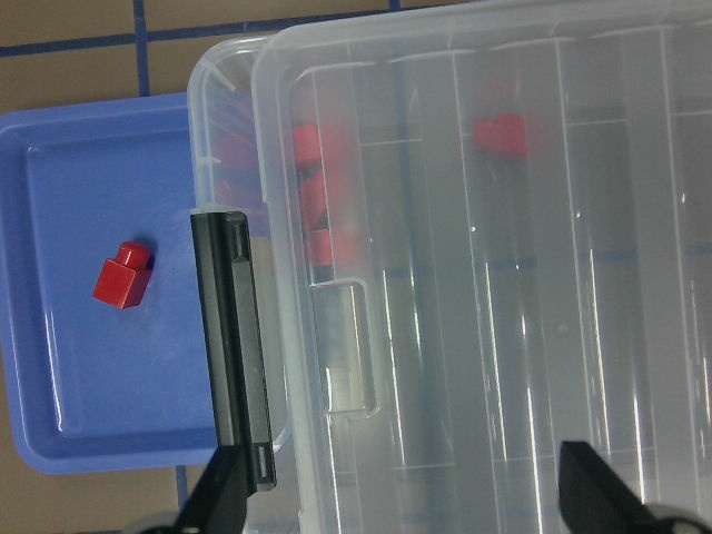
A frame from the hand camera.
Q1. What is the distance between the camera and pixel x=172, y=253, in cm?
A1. About 48.4 cm

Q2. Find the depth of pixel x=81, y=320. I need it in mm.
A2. About 490 mm

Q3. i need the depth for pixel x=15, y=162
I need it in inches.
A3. About 18.6 in

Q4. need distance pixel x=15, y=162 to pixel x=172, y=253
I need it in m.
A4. About 0.165 m

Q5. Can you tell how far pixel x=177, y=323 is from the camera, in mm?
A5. About 486 mm

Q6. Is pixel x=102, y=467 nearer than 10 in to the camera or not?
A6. No

